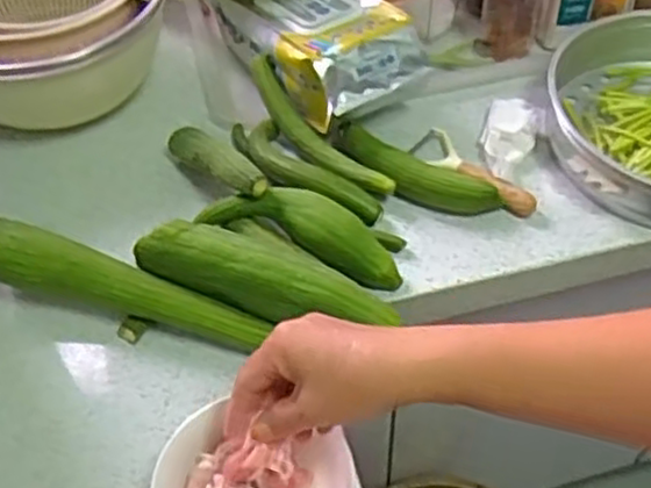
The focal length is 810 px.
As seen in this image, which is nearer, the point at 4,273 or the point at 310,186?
the point at 4,273

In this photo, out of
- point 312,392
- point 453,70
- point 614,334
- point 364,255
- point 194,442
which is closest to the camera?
point 614,334

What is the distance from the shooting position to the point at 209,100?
83.6 cm

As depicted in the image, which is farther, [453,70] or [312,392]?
[453,70]

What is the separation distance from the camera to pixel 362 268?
2.201 feet

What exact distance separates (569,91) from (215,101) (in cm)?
37.2

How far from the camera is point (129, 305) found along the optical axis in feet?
2.098

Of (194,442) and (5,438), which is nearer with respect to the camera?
(194,442)

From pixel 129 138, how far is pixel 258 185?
7.78 inches

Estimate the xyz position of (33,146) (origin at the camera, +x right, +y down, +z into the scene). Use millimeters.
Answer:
(-283, -94, 798)

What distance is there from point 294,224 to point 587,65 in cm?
39.9

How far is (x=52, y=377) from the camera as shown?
0.645 metres

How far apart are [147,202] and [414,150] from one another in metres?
0.261

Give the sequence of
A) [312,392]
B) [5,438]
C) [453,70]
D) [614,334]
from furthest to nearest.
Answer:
[453,70]
[5,438]
[312,392]
[614,334]

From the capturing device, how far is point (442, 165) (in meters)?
0.764

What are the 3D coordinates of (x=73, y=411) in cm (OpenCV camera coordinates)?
(-19.1, 12.8, 62.5)

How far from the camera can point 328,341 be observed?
0.457 metres

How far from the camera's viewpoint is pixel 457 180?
2.373 feet

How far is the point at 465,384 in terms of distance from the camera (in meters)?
0.425

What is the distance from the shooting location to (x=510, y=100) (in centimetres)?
80.6

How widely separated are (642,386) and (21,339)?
487 mm

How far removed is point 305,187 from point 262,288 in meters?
0.144

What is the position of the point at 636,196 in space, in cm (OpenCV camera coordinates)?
(27.2, -4.1, 69.3)
